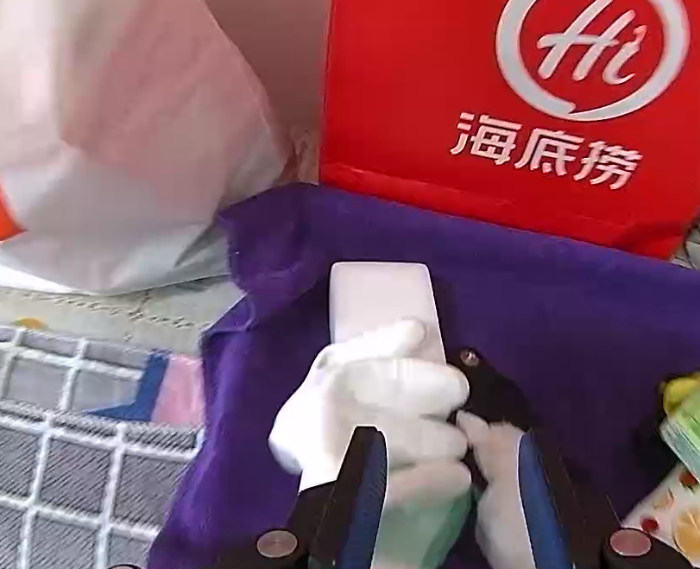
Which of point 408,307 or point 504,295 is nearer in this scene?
point 408,307

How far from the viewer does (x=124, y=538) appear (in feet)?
0.673

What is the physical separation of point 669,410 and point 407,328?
0.153m

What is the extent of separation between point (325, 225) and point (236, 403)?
106 mm

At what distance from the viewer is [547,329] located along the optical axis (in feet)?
0.931

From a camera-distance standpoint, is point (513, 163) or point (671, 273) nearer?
point (513, 163)

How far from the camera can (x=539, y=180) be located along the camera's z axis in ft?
0.857

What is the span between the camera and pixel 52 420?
0.764 feet

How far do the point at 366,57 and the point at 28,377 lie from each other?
232 millimetres

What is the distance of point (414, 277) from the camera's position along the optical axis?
26.2cm

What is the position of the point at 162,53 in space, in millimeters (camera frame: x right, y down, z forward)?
(-76, -88, 184)

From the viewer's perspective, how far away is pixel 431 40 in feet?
0.689

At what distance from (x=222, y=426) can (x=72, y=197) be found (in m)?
0.110

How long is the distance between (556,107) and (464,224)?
0.084 m

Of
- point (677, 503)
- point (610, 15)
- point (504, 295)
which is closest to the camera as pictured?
point (610, 15)

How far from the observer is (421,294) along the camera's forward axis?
0.840 ft

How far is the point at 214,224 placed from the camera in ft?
0.845

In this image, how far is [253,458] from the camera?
20.7 centimetres

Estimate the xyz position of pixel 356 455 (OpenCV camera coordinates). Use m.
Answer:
(0.001, 0.035, 0.105)

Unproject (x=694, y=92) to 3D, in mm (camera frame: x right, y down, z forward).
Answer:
(157, -94, 199)

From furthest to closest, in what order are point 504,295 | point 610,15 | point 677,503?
point 504,295 → point 677,503 → point 610,15

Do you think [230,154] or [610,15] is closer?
[610,15]

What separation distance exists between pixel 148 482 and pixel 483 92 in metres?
0.235
